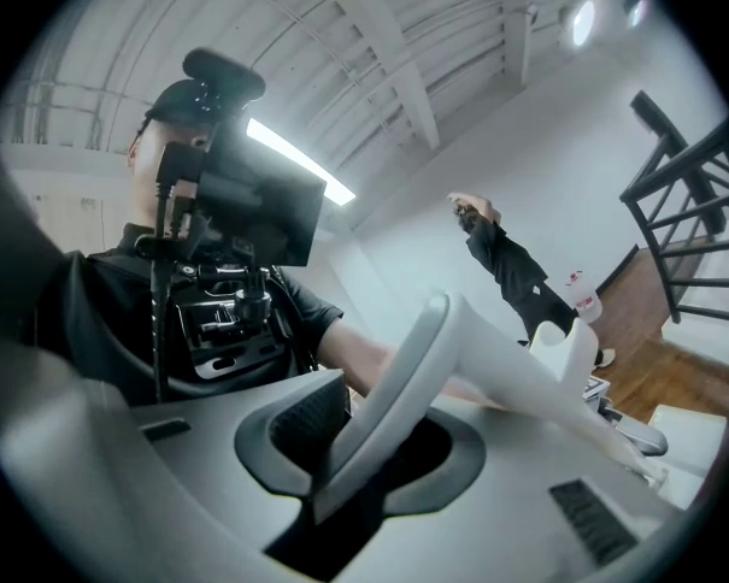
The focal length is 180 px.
Report the point-to-point distance between the surface at x=471, y=145 and the surface at x=435, y=290.
Answer:
around 6.4 feet
Straight-line distance, the surface at x=446, y=249 to the surface at x=470, y=134?
Answer:
around 5.3 feet
Not the pixel distance, the real one: how far is the surface at x=423, y=192 from the surface at x=440, y=215?
Answer:
around 1.3 feet
Find the depth of the surface at x=446, y=249.
Answer:
around 6.9 feet
